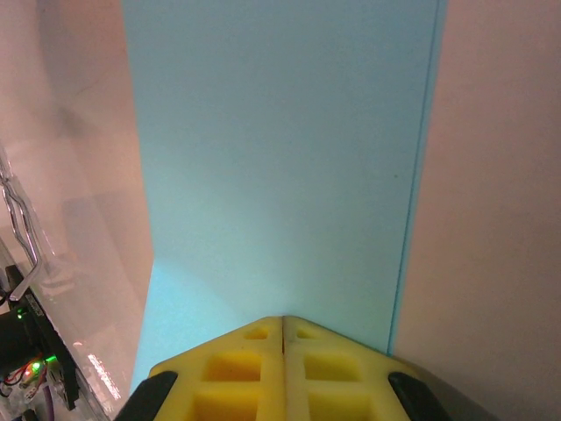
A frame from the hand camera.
Question: I'm trying to tell which is farther from the camera, the point at (189, 138) or the point at (421, 195).
(a) the point at (189, 138) (b) the point at (421, 195)
Answer: (a) the point at (189, 138)

Question: Say the depth of the point at (405, 89).
(a) 0.6 centimeters (b) 2.7 centimeters (c) 1.2 centimeters (d) 5.9 centimeters
Answer: (d) 5.9 centimeters

Question: Tell me if the point at (50, 151) is nearer to the camera than 9.3 centimeters.
(a) Yes (b) No
Answer: (b) No

Question: Straight-line distance, the point at (421, 195) to the point at (189, 138)?
(a) 7.2 centimeters (b) 15.7 centimeters
Answer: (a) 7.2 centimeters

Question: If you measured from the camera, would the point at (89, 214) or the point at (482, 271) be closer?
(a) the point at (89, 214) (b) the point at (482, 271)
Answer: (b) the point at (482, 271)

Question: What's the distance from my viewpoint to the point at (64, 256)?
(a) 25.1 centimeters (b) 16.1 centimeters
Answer: (a) 25.1 centimeters

Question: What is the true 3D distance from the point at (405, 89) to the point at (50, 151)?
(a) 45.7 centimeters (b) 22.5 centimeters
Answer: (b) 22.5 centimeters

Question: how far between the point at (64, 256) and the point at (482, 271)
(a) 27.3 centimeters (b) 13.1 centimeters
Answer: (a) 27.3 centimeters

